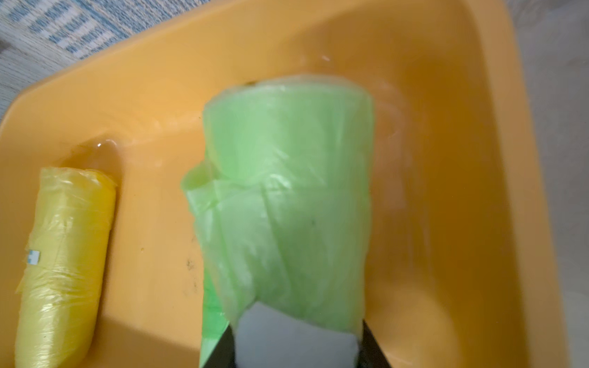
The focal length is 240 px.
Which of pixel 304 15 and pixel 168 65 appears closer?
pixel 304 15

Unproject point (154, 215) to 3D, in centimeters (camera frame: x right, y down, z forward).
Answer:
(-12.3, 2.6, 20.9)

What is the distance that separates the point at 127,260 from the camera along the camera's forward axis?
0.215 metres

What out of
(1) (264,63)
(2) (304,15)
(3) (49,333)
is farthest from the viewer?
(3) (49,333)

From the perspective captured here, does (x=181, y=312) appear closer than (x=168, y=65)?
No

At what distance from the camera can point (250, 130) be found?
0.235 feet

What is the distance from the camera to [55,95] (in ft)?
0.596

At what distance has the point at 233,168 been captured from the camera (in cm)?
7.4

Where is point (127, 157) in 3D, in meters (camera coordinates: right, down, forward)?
(-0.163, -0.024, 0.232)

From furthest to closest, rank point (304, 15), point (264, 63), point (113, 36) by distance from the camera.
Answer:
point (113, 36) > point (264, 63) > point (304, 15)

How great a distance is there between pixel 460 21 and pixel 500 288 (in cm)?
8.5

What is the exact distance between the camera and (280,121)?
70 mm

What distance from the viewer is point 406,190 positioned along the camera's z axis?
0.134 m

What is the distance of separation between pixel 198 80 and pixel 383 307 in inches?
6.92

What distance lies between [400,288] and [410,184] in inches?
2.13

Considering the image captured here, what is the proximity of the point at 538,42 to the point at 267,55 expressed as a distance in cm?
14.4

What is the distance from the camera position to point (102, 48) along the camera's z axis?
0.837 ft

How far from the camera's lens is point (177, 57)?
0.144 meters

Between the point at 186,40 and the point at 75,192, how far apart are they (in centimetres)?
16.3

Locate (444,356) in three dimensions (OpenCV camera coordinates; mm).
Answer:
(75, 80, 116)

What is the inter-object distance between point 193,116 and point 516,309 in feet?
0.708

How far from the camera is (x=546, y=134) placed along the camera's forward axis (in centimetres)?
11.6

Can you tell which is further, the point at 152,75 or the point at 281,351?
the point at 152,75
